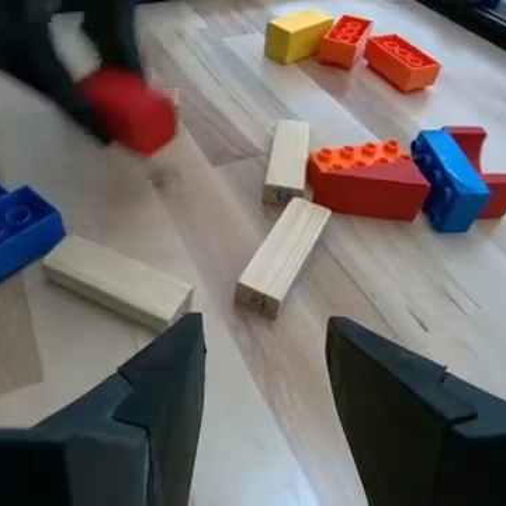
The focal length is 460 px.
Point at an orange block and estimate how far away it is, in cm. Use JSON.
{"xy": [402, 63], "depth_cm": 38.5}
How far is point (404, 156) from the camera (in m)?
0.289
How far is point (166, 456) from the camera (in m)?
0.069
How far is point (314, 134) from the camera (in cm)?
34.5
